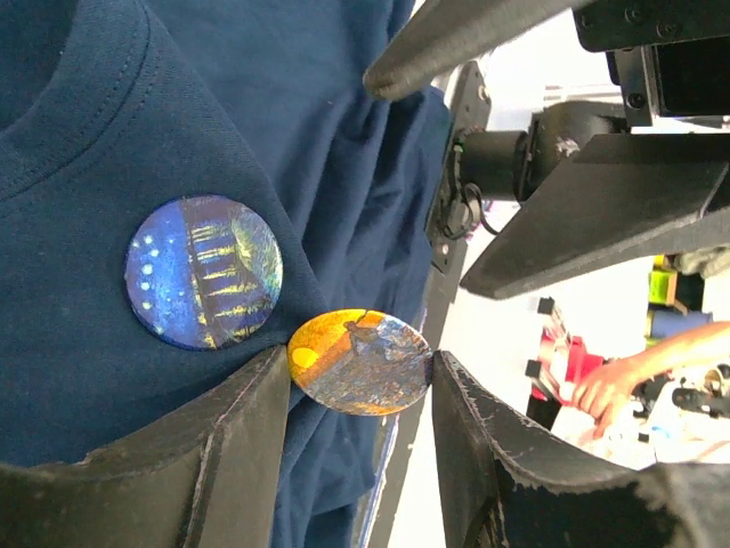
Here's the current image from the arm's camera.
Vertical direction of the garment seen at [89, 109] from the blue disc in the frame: up
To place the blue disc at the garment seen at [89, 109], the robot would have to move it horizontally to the left in the image.
